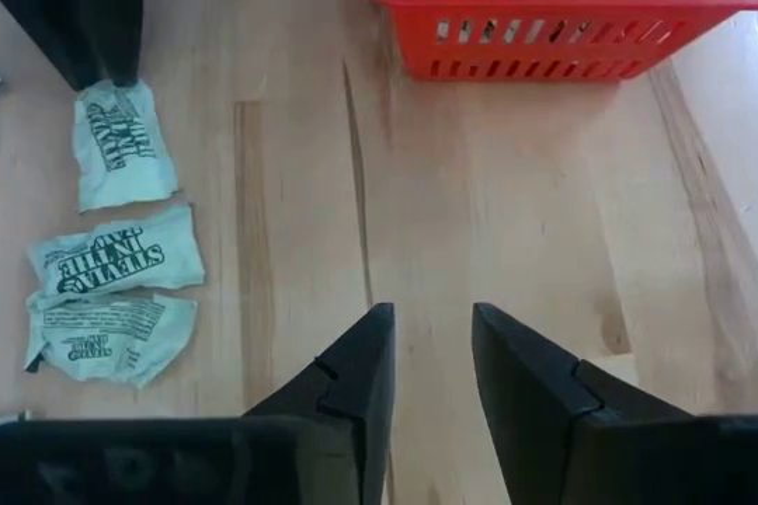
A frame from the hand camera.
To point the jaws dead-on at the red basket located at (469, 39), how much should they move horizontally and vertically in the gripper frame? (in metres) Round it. It's 0.01 metres to the right and 0.07 metres up in the gripper's frame.
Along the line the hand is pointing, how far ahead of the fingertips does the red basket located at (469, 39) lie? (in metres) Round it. ~0.06 metres.
